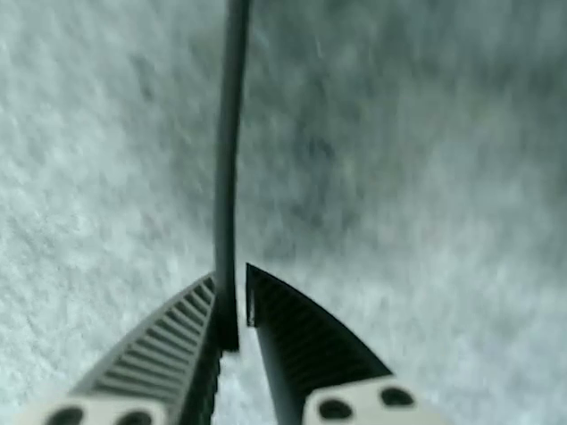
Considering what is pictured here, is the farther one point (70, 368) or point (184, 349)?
point (70, 368)

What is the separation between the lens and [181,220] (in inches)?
4.98

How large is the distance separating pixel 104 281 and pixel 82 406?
0.081m

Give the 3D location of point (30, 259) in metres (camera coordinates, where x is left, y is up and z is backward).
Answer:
(0.094, -0.017, -0.149)

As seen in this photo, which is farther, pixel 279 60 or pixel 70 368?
pixel 70 368

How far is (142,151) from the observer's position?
11.9 centimetres

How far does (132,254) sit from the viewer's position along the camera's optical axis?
13.7 cm

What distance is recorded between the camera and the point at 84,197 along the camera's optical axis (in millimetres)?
131

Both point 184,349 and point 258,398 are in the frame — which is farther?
point 258,398

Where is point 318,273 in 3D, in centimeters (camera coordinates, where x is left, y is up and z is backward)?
(-1.1, -1.9, -12.5)

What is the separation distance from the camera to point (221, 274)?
110 millimetres

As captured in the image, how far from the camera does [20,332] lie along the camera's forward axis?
0.556 feet

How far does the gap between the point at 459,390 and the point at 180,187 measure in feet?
0.362

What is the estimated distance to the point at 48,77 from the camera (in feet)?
0.377

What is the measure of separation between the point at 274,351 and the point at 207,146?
0.058 metres

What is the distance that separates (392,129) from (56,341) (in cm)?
15.6

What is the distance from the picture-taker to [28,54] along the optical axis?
11.3cm

